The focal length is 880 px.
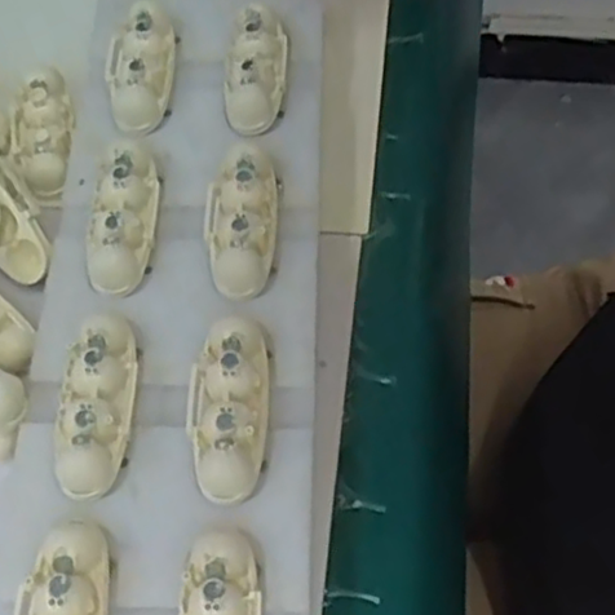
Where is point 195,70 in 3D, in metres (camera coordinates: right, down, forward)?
(-0.047, -0.100, 0.367)

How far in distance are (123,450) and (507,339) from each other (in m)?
0.276

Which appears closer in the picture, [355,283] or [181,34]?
[355,283]

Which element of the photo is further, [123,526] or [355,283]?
[355,283]

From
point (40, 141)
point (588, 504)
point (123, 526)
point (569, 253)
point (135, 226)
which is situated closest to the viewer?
point (123, 526)

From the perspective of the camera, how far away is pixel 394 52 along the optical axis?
0.394 meters

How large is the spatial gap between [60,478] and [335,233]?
141 millimetres

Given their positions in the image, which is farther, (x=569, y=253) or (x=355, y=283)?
(x=569, y=253)

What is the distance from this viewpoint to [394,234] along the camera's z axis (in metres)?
0.351

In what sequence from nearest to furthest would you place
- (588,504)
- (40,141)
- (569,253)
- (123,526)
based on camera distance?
(123,526) < (40,141) < (588,504) < (569,253)

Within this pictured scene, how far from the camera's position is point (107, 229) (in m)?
0.313

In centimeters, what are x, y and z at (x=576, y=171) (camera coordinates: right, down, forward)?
(42.9, -21.8, 140.3)

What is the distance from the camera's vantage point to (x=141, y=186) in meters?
0.327

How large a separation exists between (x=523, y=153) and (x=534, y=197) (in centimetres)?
7.4

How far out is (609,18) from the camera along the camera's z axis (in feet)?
4.410

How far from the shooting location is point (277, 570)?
0.274 m

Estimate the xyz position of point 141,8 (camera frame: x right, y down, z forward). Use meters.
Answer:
(-0.069, -0.124, 0.360)

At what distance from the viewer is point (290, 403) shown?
30.0 centimetres

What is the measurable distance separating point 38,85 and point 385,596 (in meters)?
0.247

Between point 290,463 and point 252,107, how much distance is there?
140 mm

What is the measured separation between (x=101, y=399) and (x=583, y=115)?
4.241 ft

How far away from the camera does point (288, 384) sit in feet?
0.996

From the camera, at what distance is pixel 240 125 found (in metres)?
0.345
